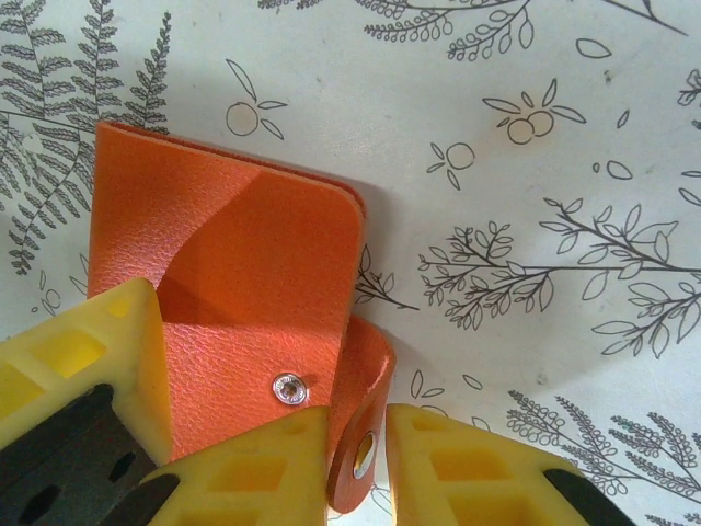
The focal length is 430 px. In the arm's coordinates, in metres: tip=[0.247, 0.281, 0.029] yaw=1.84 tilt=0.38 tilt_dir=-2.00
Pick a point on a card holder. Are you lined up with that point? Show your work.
Card holder: pixel (231, 275)
Going straight down, the gripper lands at: (360, 423)
Error right in the image ≈ -0.035 m
Error up in the image ≈ 0.030 m
Image right, in the arm's axes = (cos(yaw), sin(yaw)) = (cos(1.84), sin(1.84)) = (-0.266, 0.964)
Image up, in the arm's axes = (-sin(yaw), cos(yaw)) = (-0.964, -0.266)
Move = error right × image right + error up × image up = -0.035 × (-0.266, 0.964) + 0.030 × (-0.964, -0.266) = (-0.020, -0.042) m
New position = tip + move = (0.247, 0.281) + (-0.020, -0.042) = (0.227, 0.239) m
Length of the move = √((-0.020)² + (-0.042)²) = 0.047 m
Lined up (within 0.02 m)? 0.047 ≥ 0.02, so no
